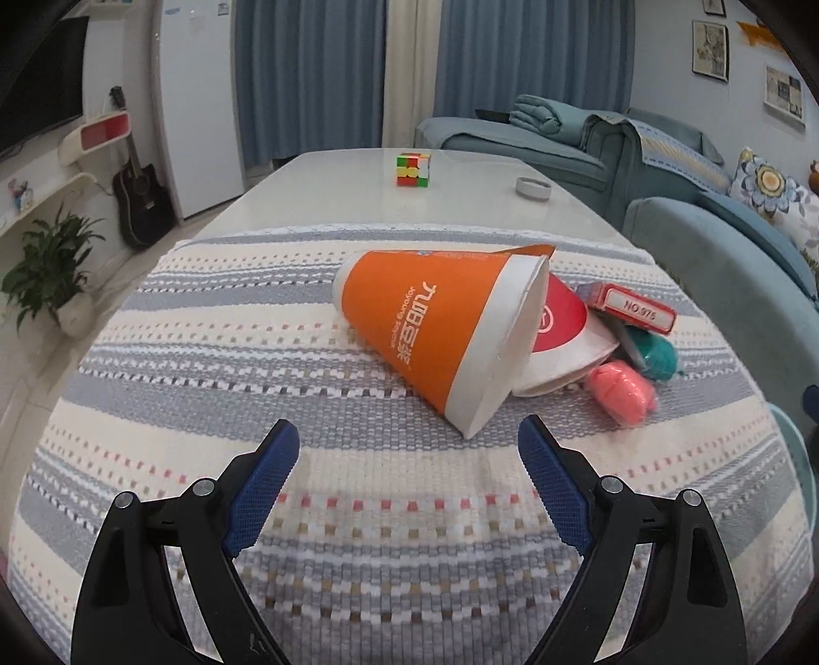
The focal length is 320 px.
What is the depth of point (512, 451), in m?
0.158
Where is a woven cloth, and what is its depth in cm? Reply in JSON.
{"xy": [408, 541], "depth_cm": 12.2}
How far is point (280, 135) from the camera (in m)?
1.711
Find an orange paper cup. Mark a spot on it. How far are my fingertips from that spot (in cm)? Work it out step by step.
Where the fingertips would meet: at (409, 420), depth ≈ 13.1 cm
Orange paper cup: at (453, 319), depth ≈ 14.4 cm
Forward = object depth - fingertip depth = 14.4 - 13.1 = 1.3 cm
Right of the fingertips ≈ 2.0 cm
Down from the fingertips ≈ -4.3 cm
Straight-line distance = √(forward² + right² + down²) = √(1.3² + 2.0² + (-4.3)²) = 4.9 cm
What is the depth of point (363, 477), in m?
0.146
